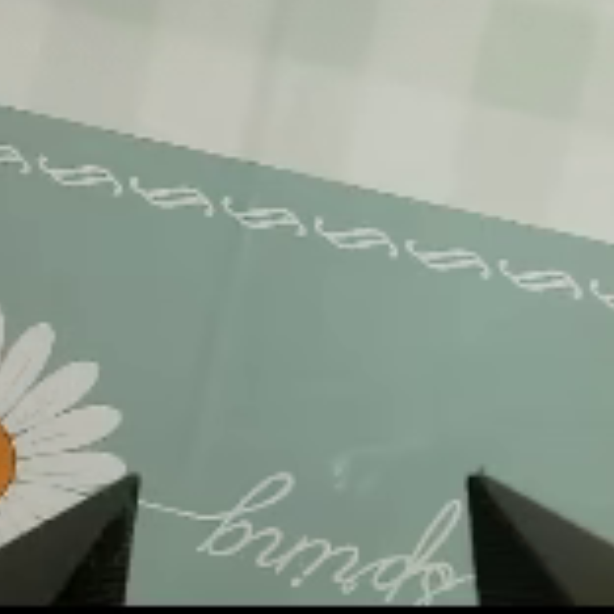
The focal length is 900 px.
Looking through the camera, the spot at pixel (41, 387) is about 33.6 cm away.
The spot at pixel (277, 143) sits 33.9 cm from the camera.
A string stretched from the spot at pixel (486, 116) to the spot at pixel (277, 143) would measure 7.9 cm.
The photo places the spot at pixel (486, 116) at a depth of 34.0 cm.
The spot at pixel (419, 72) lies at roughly 33.9 cm from the camera.
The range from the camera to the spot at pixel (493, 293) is 34.1 cm.
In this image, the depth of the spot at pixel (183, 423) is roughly 33.8 cm.
